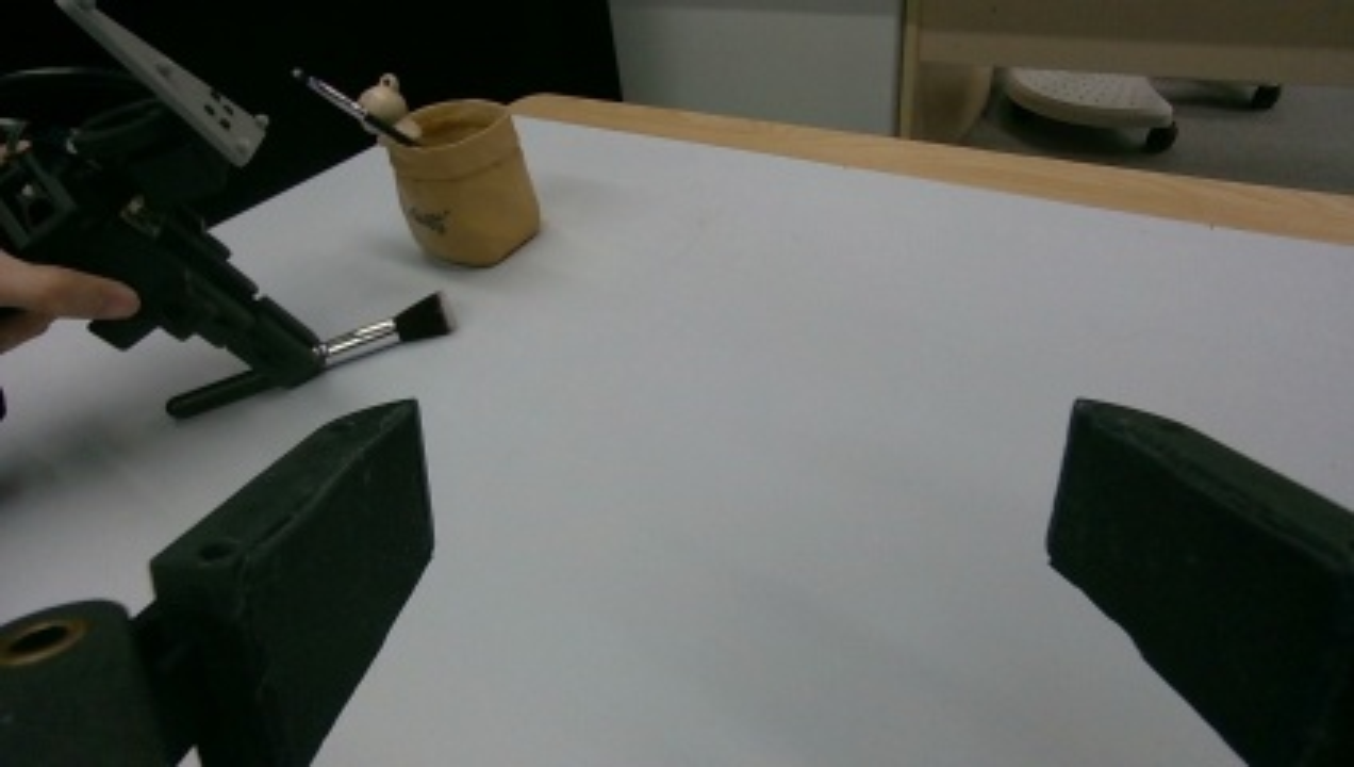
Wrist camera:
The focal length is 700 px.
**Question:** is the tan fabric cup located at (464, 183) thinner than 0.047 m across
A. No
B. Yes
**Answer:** A.

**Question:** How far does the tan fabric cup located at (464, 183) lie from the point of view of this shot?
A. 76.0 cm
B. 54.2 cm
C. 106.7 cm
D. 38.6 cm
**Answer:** D.

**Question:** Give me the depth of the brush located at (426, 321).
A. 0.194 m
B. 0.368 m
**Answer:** B.

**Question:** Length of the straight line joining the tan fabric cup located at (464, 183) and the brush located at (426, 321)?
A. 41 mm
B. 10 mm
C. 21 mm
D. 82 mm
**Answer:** D.

